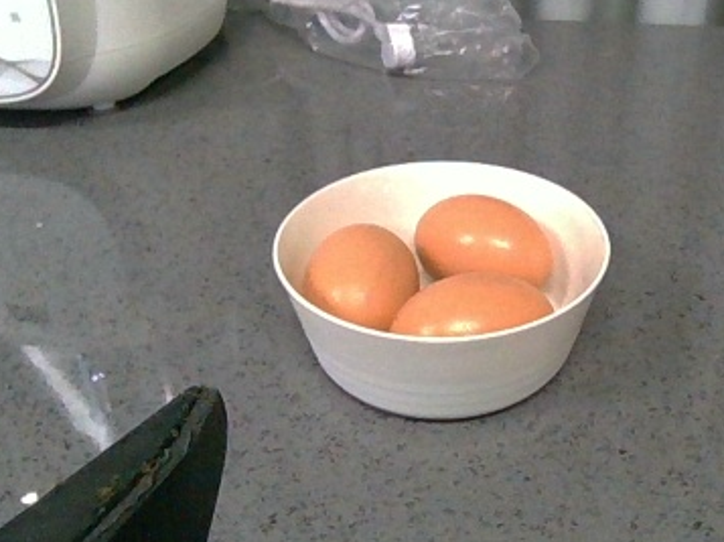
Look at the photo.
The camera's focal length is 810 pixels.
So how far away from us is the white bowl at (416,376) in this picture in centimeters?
25.1 centimetres

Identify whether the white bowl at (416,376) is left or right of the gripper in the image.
left

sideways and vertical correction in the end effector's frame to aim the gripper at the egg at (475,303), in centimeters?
0.8 centimetres to the left and 7.9 centimetres down

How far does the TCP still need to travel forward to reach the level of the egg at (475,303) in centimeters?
13.7 centimetres

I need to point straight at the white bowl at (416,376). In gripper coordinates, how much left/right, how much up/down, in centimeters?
2.6 centimetres to the left and 9.5 centimetres down

